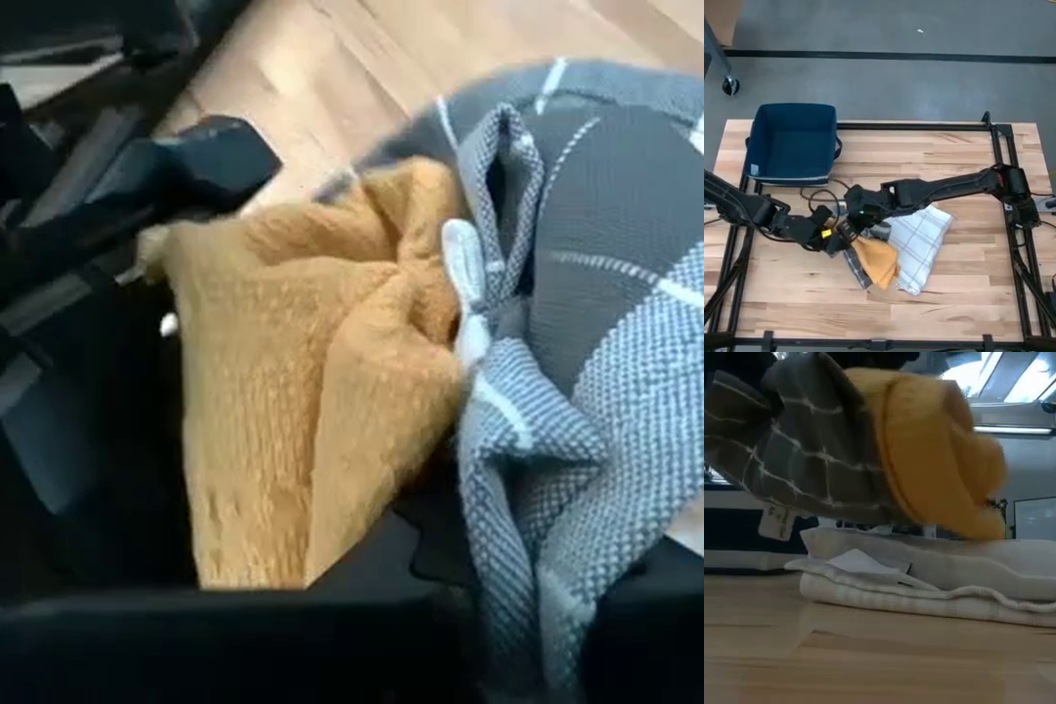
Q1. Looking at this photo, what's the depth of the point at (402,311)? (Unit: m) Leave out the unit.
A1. 0.097

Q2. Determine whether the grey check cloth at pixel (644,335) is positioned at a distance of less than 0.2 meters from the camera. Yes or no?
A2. yes

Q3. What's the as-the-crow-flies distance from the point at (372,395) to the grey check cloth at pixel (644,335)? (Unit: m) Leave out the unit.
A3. 0.037

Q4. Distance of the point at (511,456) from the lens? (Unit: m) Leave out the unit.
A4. 0.073

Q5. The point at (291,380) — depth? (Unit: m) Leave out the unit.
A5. 0.103

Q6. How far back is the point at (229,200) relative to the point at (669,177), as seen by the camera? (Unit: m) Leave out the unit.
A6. 0.084

